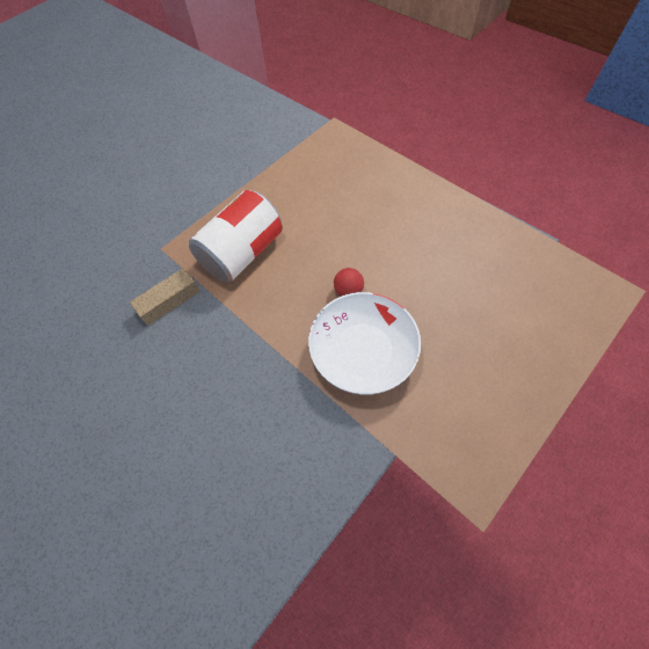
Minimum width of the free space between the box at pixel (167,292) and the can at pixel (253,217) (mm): 20
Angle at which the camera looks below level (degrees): 62
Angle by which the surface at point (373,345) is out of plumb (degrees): 90
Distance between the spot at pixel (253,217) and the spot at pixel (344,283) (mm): 145
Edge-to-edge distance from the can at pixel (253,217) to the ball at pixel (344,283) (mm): 103
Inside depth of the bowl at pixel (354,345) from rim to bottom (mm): 28
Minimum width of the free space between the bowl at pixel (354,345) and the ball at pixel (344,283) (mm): 6
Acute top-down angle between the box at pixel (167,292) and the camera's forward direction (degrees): 55
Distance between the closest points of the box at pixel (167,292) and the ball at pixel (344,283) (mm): 181
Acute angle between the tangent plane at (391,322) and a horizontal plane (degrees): 33
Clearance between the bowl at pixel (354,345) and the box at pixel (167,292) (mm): 171
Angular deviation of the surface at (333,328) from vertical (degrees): 60
